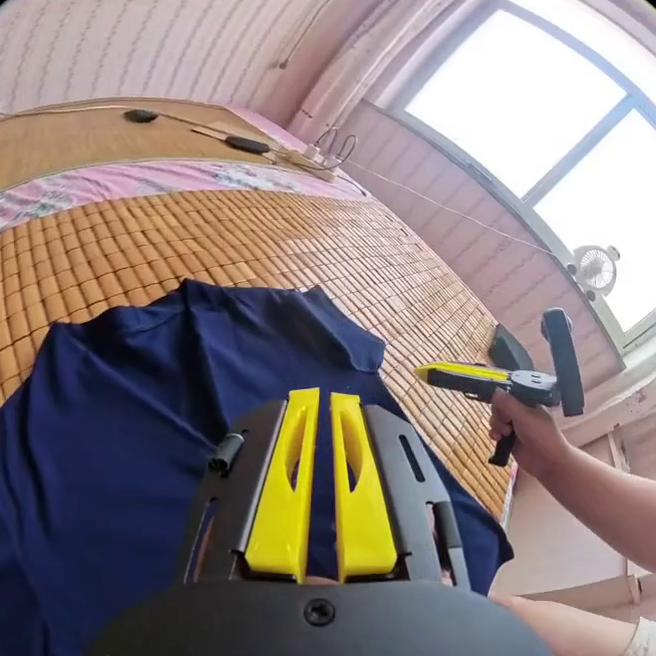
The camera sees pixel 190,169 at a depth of 20.8 inches.
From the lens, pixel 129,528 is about 5.4 inches away.
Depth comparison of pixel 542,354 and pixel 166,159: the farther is pixel 542,354.
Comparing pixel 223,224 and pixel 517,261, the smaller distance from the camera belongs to pixel 223,224.
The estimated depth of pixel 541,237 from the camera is 45.7 inches.
